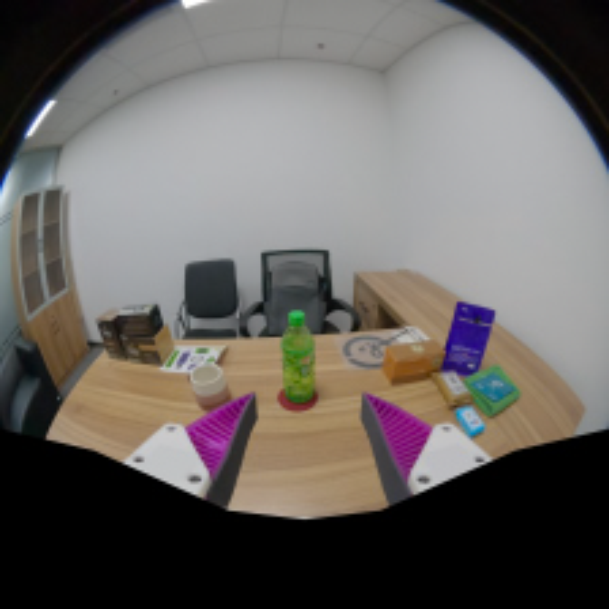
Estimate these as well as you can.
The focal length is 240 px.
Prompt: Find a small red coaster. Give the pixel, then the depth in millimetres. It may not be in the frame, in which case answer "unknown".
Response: (297, 406), 473 millimeters

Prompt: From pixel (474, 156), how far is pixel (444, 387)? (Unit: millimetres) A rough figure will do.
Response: approx 1068 millimeters

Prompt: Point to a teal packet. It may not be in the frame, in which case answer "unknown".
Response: (498, 390)

